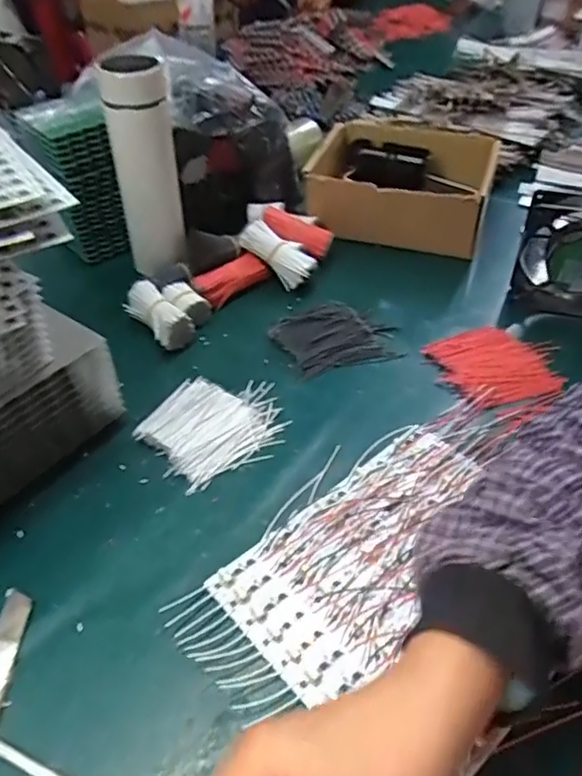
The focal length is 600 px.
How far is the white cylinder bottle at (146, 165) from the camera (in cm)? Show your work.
Edges: (123, 54), (166, 268)
Actual span: about 24.0 cm
Apparent span = sqrt((166 - 123)^2 + (268 - 54)^2) = 218 px
Depth = focal length * actual span / apparent span = 600 * 24.0 / 218 = 66.1 cm
